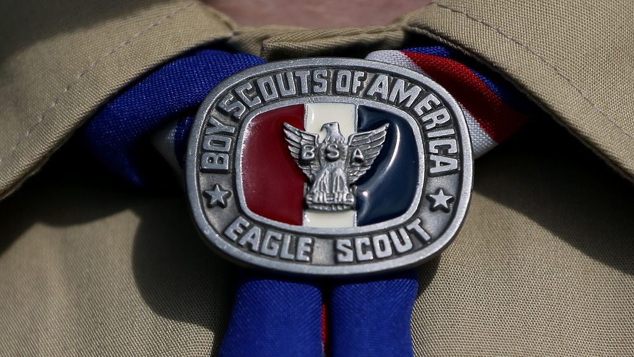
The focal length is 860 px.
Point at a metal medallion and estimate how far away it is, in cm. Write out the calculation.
Location: (328, 167)
Endpoints: (186, 165), (470, 167)
Span in pixels = √((470 - 186)² + (167 - 165)²) = 284 px
Physical span ≈ 3.8 cm
Distance = focal length × physical span / span in pixels = 860 × 3.8 / 284 = 11.5 cm
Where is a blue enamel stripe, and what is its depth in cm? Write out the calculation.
Location: (387, 170)
Endpoints: (382, 220), (391, 114)
Span in pixels = √((391 - 382)² + (220 - 114)²) = 106 px
Physical span ≈ 1.4 cm
Distance = focal length × physical span / span in pixels = 860 × 1.4 / 106 = 11.4 cm
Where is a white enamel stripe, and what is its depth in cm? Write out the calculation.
Location: (347, 129)
Endpoints: (329, 227), (330, 103)
Span in pixels = √((330 - 329)² + (227 - 103)²) = 124 px
Physical span ≈ 1.7 cm
Distance = focal length × physical span / span in pixels = 860 × 1.7 / 124 = 11.8 cm
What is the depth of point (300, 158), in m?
0.116
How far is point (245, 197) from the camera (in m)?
0.113
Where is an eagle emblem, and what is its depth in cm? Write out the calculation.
Location: (333, 162)
Endpoints: (305, 194), (388, 124)
Span in pixels = √((388 - 305)² + (194 - 124)²) = 109 px
Physical span ≈ 1.5 cm
Distance = focal length × physical span / span in pixels = 860 × 1.5 / 109 = 11.8 cm
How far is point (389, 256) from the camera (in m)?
0.110
